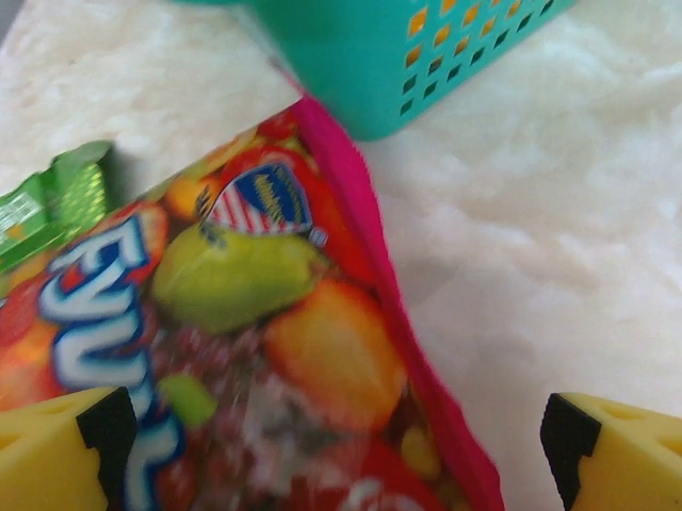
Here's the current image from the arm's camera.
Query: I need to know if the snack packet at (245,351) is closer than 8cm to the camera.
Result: No
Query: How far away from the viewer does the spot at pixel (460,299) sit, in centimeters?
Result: Roughly 14cm
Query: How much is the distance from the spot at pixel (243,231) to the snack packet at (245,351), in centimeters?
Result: Roughly 4cm
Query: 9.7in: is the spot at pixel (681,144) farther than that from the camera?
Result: No
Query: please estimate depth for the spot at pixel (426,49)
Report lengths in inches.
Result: Roughly 5in
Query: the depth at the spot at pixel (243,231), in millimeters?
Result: Roughly 119mm
